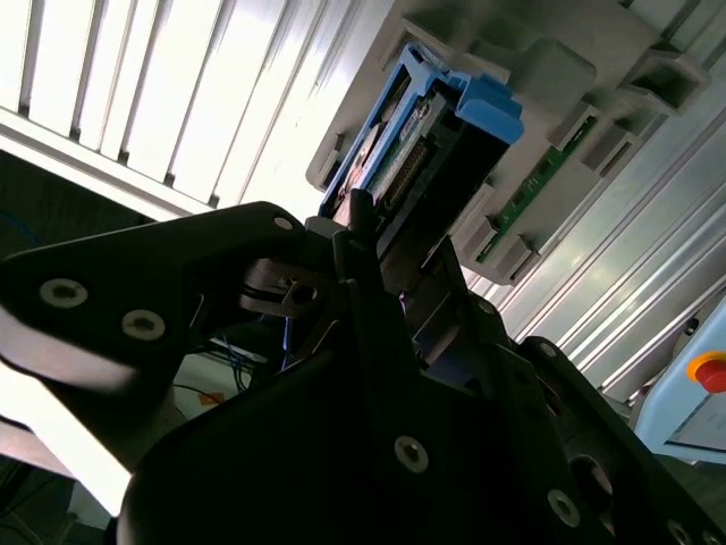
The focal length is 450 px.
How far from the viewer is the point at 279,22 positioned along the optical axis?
0.31 meters

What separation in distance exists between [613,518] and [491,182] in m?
0.30

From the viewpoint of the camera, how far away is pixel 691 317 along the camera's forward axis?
0.42 metres

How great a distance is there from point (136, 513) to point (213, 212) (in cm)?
6.6

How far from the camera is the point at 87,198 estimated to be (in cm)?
126.5

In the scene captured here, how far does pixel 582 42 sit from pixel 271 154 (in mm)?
241

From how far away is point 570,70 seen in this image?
7.52 inches

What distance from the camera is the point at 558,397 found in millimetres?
109

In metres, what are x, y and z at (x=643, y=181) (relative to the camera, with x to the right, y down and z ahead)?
(0.229, -0.072, 0.361)

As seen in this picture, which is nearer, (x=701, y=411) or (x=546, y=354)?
(x=546, y=354)

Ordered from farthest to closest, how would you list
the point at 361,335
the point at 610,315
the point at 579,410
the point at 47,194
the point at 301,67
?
the point at 47,194
the point at 610,315
the point at 301,67
the point at 579,410
the point at 361,335

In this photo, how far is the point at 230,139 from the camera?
14.07 inches

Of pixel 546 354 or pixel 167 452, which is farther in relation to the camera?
pixel 546 354

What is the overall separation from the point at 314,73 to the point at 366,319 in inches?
11.34

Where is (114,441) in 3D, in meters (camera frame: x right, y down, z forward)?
(-0.036, 0.025, 0.065)

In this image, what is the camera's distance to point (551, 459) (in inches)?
3.04

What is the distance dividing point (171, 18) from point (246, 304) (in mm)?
300

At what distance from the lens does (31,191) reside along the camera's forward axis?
1.26 metres

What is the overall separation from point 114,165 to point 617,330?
1.589 feet

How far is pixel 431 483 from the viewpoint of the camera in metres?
0.06

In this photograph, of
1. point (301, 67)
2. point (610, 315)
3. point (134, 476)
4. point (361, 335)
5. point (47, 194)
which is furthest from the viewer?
point (47, 194)

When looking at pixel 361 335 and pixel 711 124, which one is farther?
pixel 711 124

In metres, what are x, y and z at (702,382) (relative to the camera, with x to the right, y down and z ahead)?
(0.304, 0.100, 0.396)
